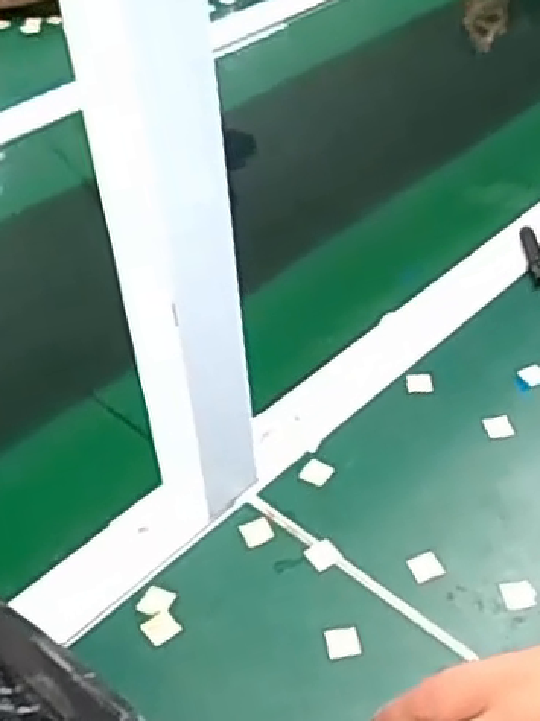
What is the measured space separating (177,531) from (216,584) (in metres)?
0.04

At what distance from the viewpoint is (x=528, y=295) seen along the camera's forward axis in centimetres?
67.0

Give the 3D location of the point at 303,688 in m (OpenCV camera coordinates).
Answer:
(0.017, 0.163, 0.460)

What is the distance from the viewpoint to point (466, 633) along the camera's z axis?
47.5 cm

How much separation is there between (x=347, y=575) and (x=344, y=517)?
0.130ft

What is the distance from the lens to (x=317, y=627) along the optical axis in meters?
0.48

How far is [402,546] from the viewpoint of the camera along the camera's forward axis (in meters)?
0.52

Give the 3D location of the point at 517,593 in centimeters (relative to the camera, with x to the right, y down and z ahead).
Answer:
(13.4, 12.6, 49.0)

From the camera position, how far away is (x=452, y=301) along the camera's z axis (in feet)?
2.21

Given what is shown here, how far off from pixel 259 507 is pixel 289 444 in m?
0.05

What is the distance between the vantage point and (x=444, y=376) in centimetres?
61.7

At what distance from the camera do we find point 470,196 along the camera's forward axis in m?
0.81

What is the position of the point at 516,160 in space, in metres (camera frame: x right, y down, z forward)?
(0.218, -0.174, 0.823)

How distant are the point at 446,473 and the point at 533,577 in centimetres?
8.6

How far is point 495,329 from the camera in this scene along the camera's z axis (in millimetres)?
648

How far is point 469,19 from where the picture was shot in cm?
173.3
